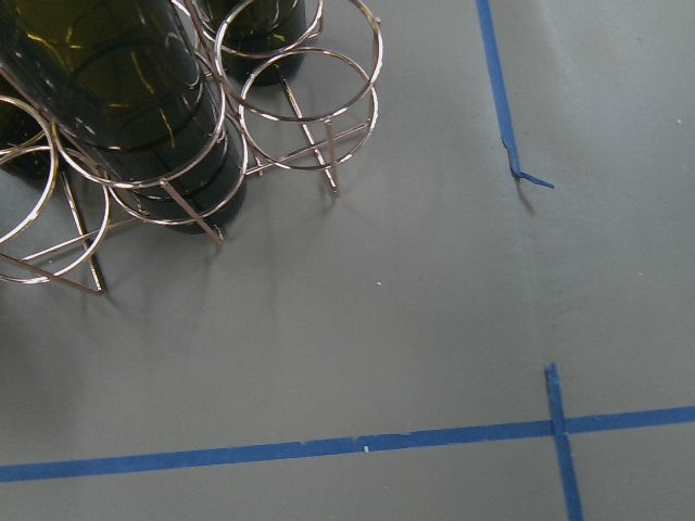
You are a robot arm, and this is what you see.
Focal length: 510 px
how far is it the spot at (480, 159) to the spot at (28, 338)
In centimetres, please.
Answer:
34.0 centimetres
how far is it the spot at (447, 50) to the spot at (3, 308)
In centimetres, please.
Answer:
37.5 centimetres
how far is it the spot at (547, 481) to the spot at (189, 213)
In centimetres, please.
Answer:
27.9 centimetres
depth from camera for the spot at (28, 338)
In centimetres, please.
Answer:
34.0 centimetres
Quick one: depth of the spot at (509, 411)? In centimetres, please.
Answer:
33.1 centimetres
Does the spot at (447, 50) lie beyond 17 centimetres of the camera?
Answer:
Yes
